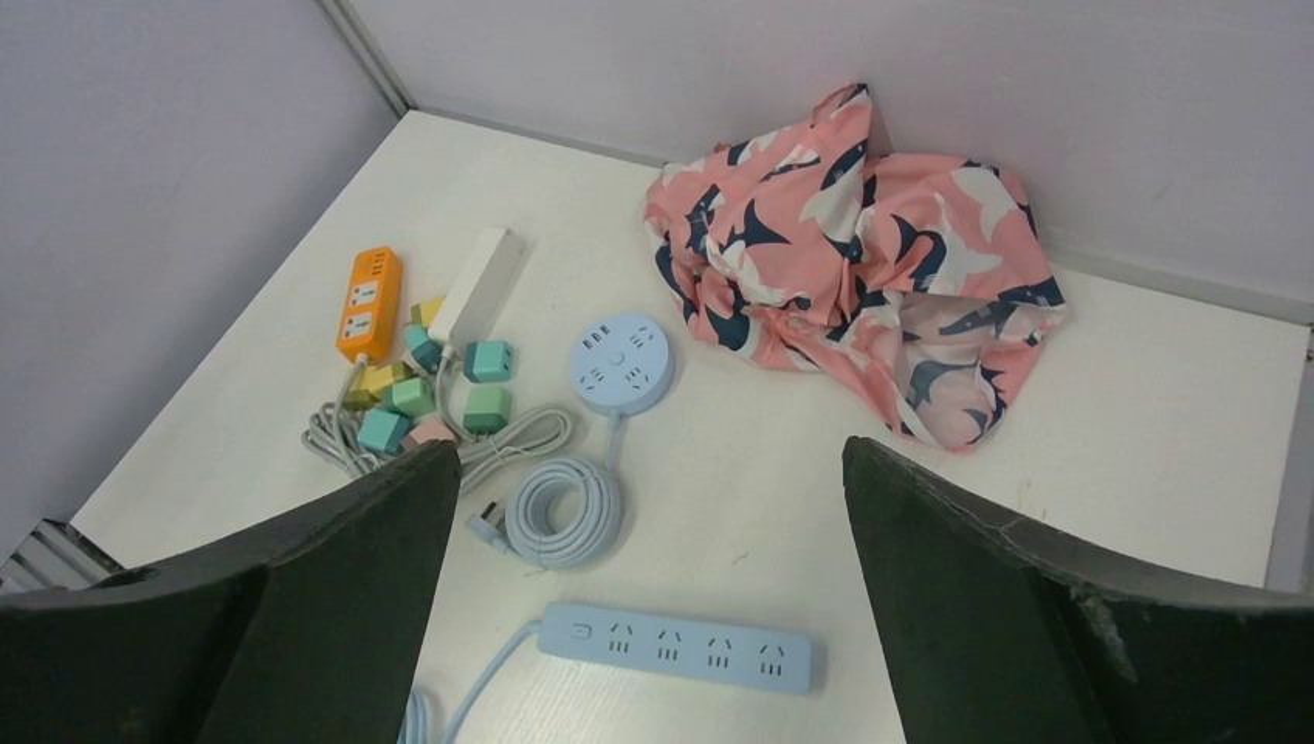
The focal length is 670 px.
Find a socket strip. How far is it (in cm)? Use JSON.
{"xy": [755, 657], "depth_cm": 53.1}
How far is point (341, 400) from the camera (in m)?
0.735
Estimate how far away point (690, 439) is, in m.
0.660
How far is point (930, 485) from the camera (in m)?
0.109
